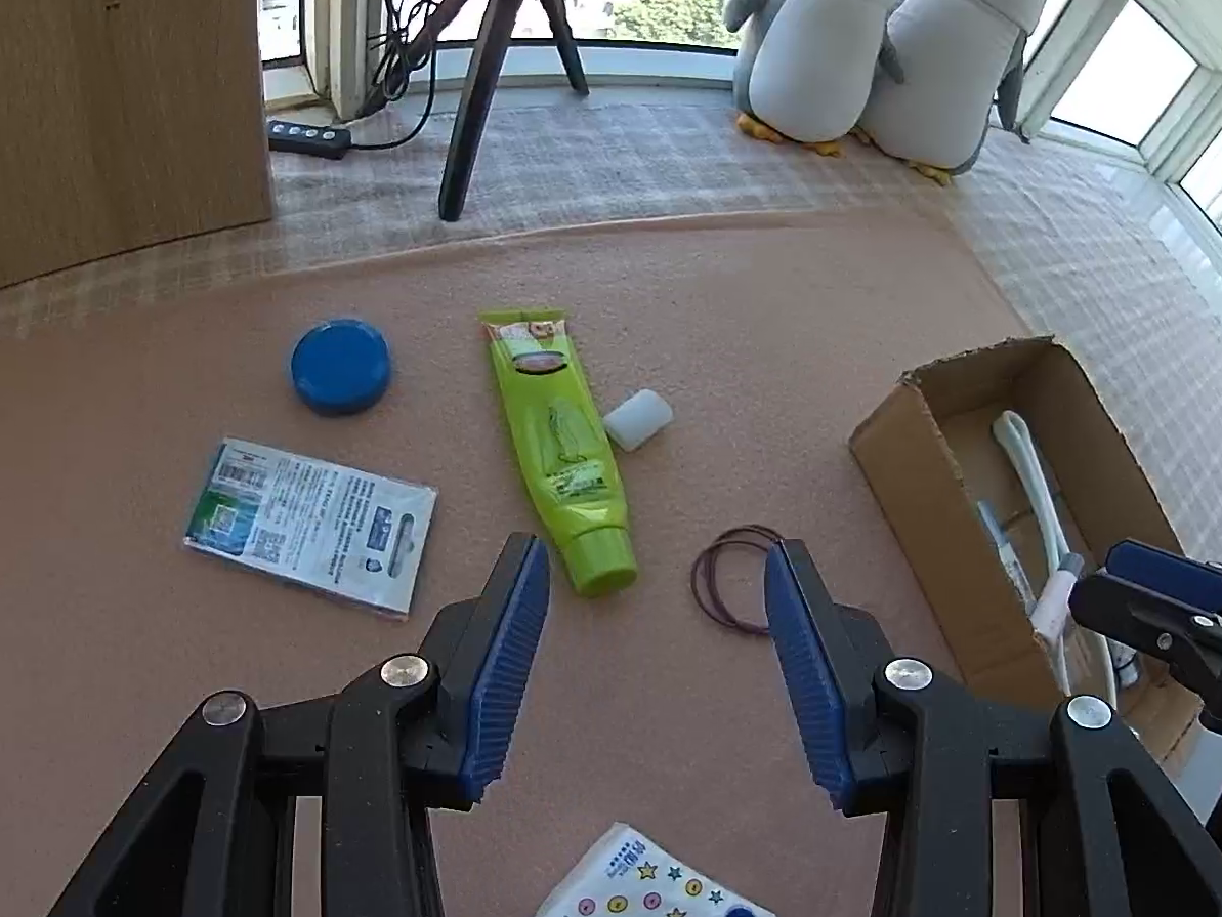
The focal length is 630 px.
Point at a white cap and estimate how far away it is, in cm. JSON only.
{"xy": [644, 413], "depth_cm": 30.4}
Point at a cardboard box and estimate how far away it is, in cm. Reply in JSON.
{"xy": [929, 455], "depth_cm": 28.3}
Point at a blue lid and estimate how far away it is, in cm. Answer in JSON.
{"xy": [343, 363], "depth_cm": 27.2}
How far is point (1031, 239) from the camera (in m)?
0.591
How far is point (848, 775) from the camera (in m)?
0.061
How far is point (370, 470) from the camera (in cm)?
26.0
